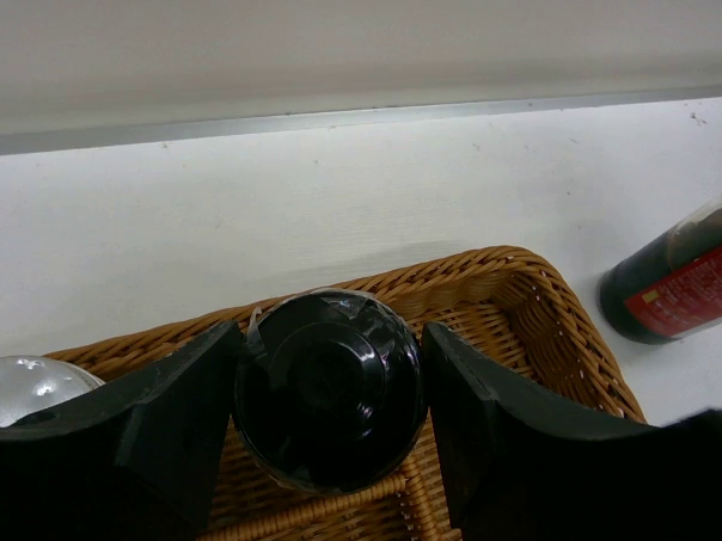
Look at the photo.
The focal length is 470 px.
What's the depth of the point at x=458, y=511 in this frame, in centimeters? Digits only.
10.4
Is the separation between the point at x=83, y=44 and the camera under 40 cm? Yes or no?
Yes.
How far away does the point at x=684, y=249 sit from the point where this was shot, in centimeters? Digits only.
27.4
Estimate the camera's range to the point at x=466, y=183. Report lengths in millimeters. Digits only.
376
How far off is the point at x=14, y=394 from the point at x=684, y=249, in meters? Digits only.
0.325
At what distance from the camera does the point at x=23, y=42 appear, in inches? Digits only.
11.8
